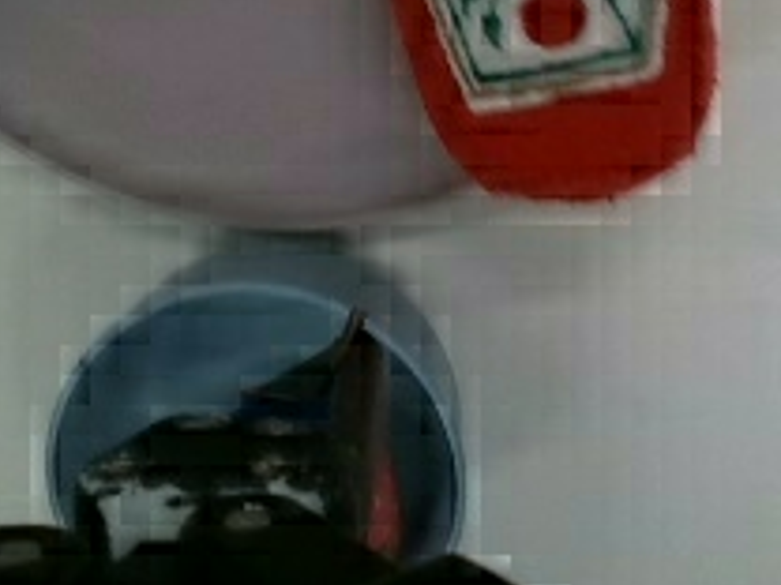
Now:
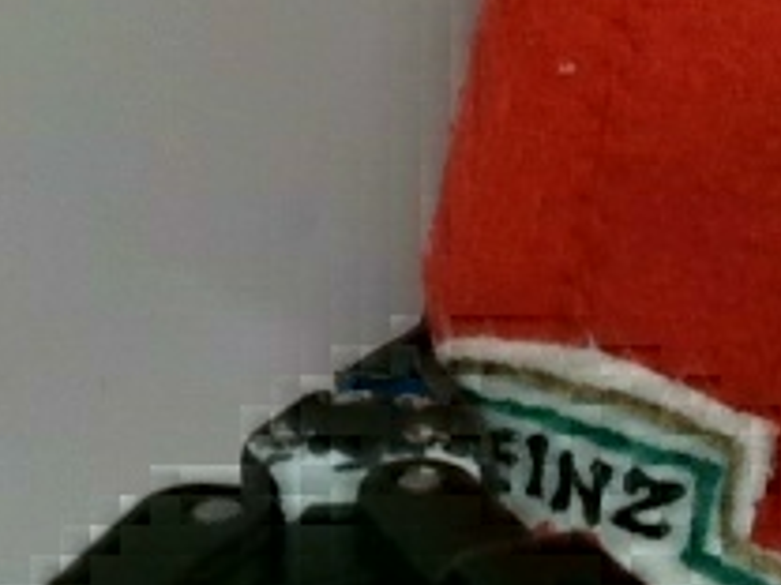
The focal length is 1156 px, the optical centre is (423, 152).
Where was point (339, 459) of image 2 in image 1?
on the gripper
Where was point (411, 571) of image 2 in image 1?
on the gripper
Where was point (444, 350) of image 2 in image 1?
on the gripper
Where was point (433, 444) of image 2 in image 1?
on the gripper
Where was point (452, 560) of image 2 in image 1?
on the gripper
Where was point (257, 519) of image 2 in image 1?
on the gripper
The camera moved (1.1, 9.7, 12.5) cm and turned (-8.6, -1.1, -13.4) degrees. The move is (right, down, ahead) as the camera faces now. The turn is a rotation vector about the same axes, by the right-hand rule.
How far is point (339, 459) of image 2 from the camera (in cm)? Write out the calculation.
In image 1: it moves with the camera, so can't triangulate
Depth ≈ 11.5 cm
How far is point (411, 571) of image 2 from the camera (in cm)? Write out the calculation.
In image 1: it moves with the camera, so can't triangulate
Depth ≈ 9.3 cm
